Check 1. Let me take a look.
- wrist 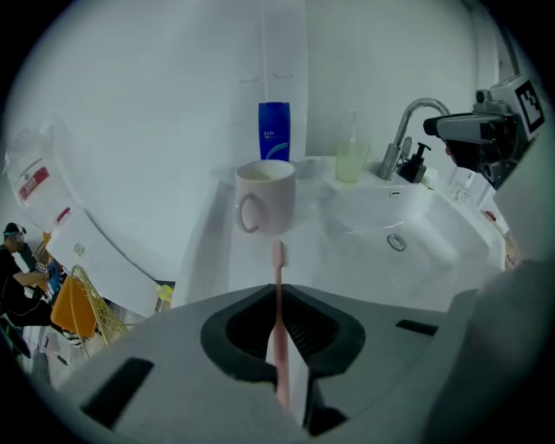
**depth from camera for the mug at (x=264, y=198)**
15 cm

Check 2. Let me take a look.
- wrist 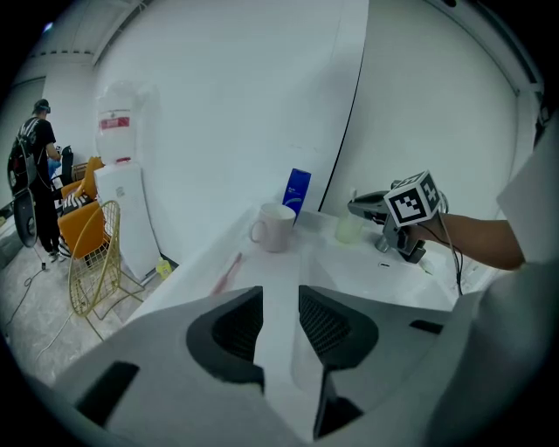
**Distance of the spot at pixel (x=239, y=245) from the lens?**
30 cm

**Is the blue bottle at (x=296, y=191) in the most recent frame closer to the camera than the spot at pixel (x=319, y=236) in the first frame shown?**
nope

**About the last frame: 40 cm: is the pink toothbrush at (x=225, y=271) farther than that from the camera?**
nope

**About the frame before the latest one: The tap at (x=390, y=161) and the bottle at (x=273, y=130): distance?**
35 cm

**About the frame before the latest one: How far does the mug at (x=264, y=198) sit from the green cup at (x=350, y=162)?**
23 cm

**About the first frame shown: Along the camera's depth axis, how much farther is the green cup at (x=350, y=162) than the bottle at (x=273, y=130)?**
6 cm

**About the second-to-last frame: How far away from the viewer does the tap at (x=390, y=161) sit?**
29 cm

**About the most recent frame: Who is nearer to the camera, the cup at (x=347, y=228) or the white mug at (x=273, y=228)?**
the white mug

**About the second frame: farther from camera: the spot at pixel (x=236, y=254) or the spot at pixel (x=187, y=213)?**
the spot at pixel (x=187, y=213)

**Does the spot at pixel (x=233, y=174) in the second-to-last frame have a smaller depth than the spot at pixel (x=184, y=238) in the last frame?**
yep

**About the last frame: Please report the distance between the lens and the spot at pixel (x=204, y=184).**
51 cm

